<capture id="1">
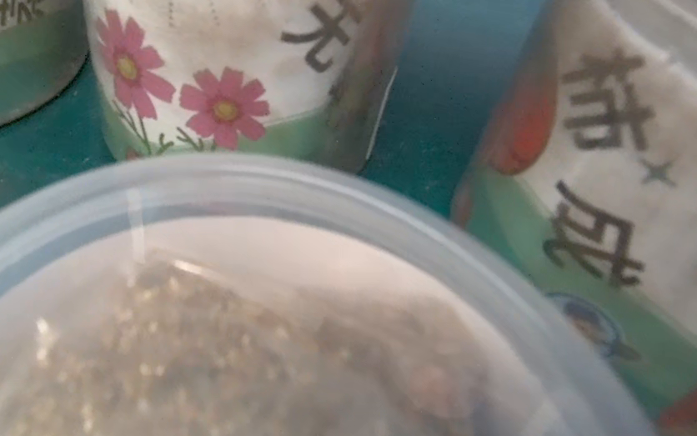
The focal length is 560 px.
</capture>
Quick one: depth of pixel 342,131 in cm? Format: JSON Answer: {"answer_cm": 14.5}
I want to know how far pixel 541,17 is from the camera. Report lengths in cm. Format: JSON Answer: {"answer_cm": 12.7}
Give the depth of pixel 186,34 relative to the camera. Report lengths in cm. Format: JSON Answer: {"answer_cm": 11.6}
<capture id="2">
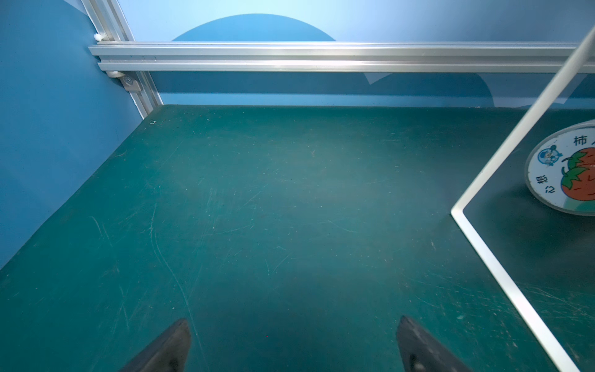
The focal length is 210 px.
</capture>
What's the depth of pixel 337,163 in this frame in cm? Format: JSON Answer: {"answer_cm": 27.0}
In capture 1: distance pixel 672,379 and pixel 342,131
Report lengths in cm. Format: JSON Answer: {"answer_cm": 8.0}
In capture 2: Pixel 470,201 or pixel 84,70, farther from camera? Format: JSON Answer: {"answer": "pixel 84,70"}
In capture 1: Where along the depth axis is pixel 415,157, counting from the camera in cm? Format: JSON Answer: {"answer_cm": 18.4}
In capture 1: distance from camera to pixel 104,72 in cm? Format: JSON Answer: {"answer_cm": 13.2}
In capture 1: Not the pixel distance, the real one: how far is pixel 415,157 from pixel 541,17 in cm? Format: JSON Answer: {"answer_cm": 6.4}
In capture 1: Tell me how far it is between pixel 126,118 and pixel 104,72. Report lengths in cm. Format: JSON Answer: {"answer_cm": 1.2}
